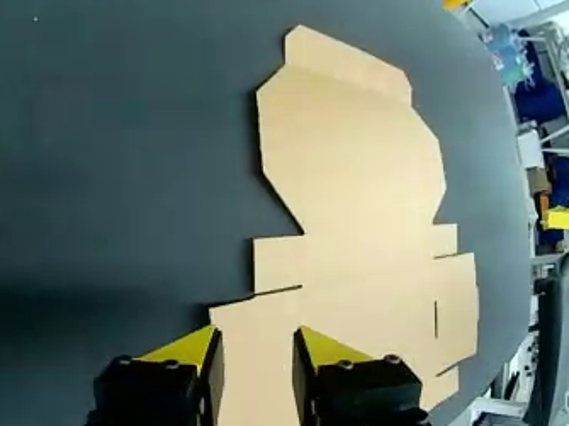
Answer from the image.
Prompt: Which one is farther, camera-wise: the point at (386, 22) or the box at (349, 197)?
Response: the point at (386, 22)

Prompt: In this picture, how far from the camera is the point at (129, 231)? No need to be exact.
Response: 19 centimetres

Prompt: closer to camera: the point at (418, 126) or the point at (366, 182)?
Response: the point at (366, 182)

Prompt: So how far away from us is the point at (537, 177) in this picture? No need to be exact.
Response: 336 centimetres

Prompt: Report the point-to-point distance between the box at (349, 197) and the point at (129, 231). No need to be exact.
Response: 18 centimetres

Prompt: What's the length of the vector from the point at (537, 177) to the point at (391, 114)? No need to be exact.
Response: 411 centimetres

